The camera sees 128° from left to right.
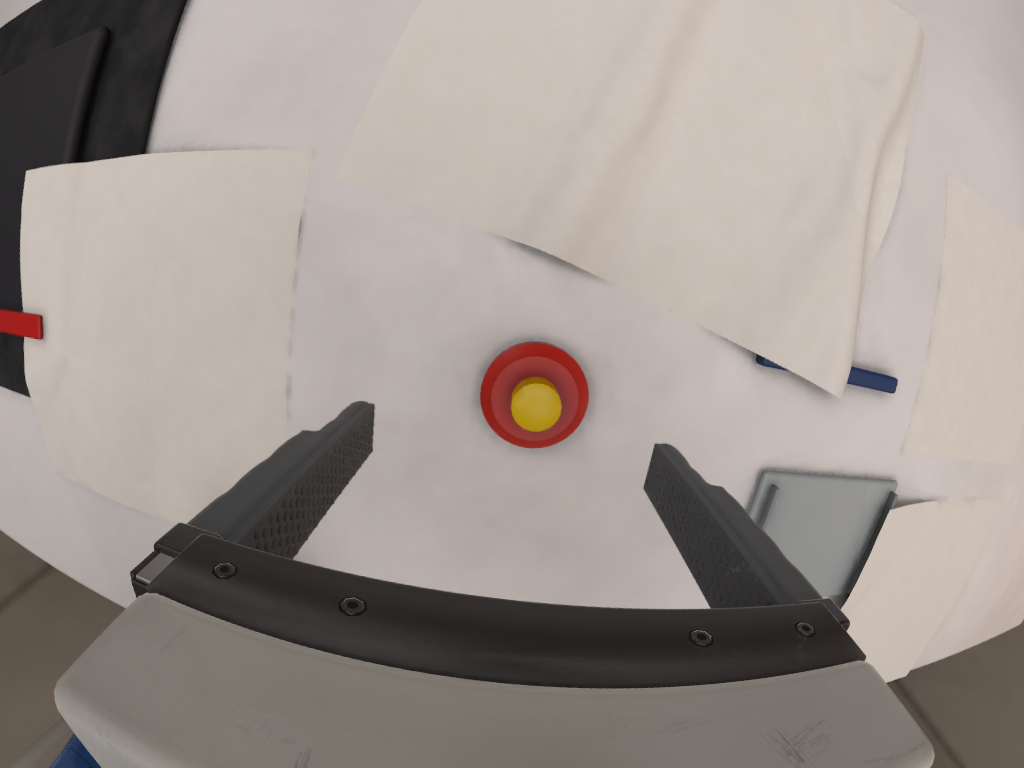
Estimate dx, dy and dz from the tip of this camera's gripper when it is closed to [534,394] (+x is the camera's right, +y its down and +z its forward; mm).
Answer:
(12, -24, 45)

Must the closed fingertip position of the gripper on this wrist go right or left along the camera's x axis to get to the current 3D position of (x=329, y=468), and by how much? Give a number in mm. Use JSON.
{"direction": "left", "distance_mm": 63}

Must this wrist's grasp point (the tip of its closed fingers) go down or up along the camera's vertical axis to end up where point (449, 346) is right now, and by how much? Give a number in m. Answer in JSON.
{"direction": "up", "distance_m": 0.052}

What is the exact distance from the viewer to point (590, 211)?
9.75 inches

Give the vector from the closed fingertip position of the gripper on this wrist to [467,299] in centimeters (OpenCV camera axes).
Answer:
(-2.7, -8.0, 6.4)

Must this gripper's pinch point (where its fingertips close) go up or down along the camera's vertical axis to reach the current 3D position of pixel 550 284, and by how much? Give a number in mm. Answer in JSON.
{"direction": "up", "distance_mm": 89}

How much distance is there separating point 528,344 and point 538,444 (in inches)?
2.45

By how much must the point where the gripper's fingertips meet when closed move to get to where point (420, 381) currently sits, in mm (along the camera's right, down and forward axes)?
(-58, -31, 76)

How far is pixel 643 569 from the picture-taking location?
1.036ft

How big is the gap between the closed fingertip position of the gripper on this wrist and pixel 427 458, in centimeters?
10.7

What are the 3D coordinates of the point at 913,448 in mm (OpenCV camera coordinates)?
(355, 57, 294)

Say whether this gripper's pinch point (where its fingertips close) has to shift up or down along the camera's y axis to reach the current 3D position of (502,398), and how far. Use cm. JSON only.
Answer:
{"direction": "up", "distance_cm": 2.1}

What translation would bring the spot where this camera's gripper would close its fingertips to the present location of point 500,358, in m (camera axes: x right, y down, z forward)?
(-0.007, -0.044, 0.064)

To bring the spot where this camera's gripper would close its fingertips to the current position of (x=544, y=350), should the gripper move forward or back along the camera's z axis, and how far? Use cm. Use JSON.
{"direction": "forward", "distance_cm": 6.1}

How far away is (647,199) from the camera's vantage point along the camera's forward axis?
0.835 feet

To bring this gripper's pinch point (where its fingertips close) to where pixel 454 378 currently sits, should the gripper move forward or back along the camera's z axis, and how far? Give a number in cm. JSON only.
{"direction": "forward", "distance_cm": 7.6}

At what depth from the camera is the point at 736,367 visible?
0.916 ft

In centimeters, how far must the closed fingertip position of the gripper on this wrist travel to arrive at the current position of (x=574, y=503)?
11.7

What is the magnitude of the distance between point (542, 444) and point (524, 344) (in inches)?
2.48

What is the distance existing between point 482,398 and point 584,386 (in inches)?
2.43
